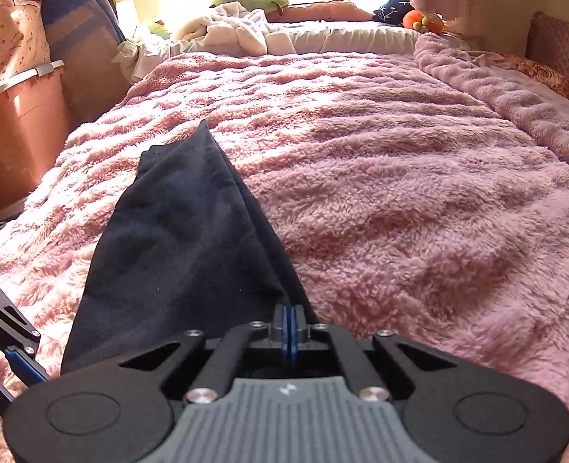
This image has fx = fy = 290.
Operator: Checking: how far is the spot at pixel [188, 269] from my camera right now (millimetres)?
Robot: 216
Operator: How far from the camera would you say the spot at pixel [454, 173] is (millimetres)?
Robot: 276
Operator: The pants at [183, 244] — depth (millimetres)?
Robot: 236
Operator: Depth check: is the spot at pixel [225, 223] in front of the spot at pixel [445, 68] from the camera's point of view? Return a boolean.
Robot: True
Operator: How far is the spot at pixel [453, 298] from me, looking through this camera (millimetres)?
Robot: 165
